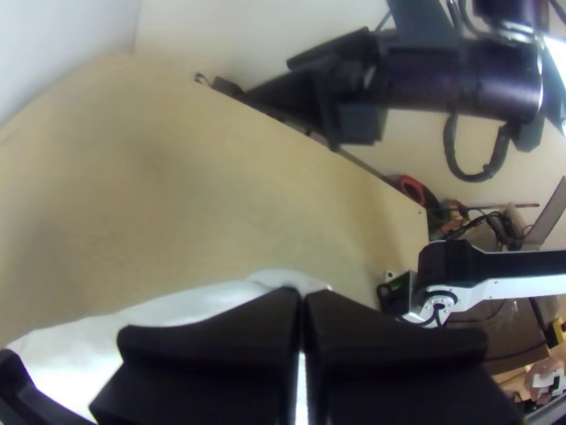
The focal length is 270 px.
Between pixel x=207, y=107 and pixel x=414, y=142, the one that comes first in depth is pixel x=207, y=107.
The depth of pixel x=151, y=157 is 33.3 centimetres.
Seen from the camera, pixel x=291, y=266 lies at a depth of 32.7 centimetres.
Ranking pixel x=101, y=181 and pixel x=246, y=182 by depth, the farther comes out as pixel x=246, y=182.
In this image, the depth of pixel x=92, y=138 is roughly 30.7 centimetres.
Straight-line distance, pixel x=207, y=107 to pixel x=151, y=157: 15.2 centimetres.
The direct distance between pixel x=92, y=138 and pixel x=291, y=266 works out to 33.1 centimetres.
